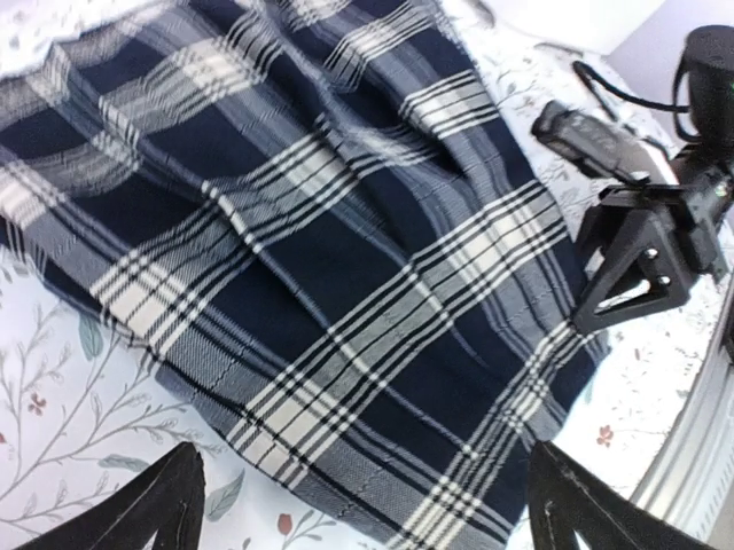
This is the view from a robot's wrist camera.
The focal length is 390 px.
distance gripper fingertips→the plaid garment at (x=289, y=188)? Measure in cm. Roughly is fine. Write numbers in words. Thirteen centimetres
